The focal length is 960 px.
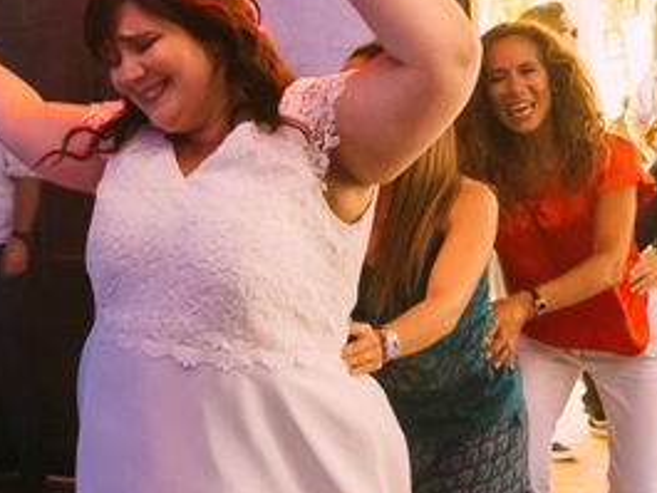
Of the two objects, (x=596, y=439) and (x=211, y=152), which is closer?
(x=211, y=152)

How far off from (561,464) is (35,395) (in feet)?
7.33

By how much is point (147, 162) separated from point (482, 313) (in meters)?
0.87

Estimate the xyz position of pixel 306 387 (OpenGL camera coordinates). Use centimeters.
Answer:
(-3, -20, -137)

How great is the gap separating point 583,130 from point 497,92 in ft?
0.82

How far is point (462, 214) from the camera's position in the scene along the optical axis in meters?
2.03

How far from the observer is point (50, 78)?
13.0ft

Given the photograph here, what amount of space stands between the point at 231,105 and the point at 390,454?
595 millimetres

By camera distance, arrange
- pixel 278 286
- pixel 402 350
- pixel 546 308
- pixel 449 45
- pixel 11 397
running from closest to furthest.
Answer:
pixel 449 45
pixel 278 286
pixel 402 350
pixel 546 308
pixel 11 397

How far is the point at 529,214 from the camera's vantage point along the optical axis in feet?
8.40

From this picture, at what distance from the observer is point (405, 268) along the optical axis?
1.99 metres

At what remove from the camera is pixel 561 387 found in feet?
8.70

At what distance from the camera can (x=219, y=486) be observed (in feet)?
4.34

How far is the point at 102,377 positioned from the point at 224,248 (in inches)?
11.4

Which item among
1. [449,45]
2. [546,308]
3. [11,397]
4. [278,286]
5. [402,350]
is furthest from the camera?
[11,397]

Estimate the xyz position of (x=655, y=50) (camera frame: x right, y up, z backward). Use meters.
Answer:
(3.17, 1.90, -9.28)

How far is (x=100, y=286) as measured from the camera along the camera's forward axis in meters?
1.48

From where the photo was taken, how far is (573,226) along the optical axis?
253 centimetres

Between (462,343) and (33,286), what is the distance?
2.57 metres

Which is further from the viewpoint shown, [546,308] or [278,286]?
[546,308]

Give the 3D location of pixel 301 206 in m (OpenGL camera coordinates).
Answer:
(-0.04, 0.06, -1.37)

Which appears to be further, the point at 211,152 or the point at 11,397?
the point at 11,397

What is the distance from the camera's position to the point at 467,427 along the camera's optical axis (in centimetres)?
201
